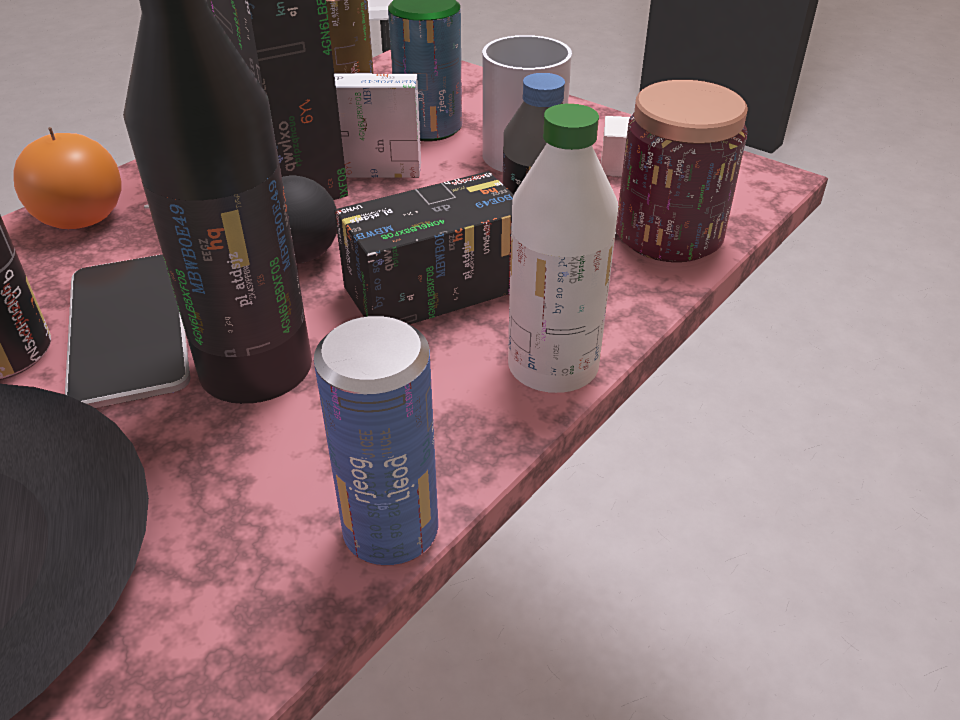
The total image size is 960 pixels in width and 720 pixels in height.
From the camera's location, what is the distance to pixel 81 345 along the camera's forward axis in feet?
1.93

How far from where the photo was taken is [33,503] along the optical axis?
1.605ft

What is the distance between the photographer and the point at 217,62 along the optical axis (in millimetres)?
434

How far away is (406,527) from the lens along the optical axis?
440mm

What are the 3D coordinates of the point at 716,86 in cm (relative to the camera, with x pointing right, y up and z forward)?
(17.9, 20.7, 65.1)

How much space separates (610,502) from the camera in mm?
1436

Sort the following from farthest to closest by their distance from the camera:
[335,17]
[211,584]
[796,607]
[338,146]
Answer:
[796,607] → [335,17] → [338,146] → [211,584]

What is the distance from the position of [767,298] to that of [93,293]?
153.4 cm

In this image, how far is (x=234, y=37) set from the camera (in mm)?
689

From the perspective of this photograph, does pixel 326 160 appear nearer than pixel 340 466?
No

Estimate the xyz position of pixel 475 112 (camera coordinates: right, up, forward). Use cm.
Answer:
(-0.5, 25.5, 88.5)

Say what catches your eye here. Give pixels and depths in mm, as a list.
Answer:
- box (379, 125): 748 mm
- phone (124, 334): 598 mm

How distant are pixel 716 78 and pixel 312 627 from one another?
224.7 centimetres

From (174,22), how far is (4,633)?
312mm

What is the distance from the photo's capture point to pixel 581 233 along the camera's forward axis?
0.49 meters

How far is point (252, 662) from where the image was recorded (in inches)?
16.50

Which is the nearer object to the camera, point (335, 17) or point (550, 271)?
point (550, 271)

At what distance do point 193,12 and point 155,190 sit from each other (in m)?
0.10
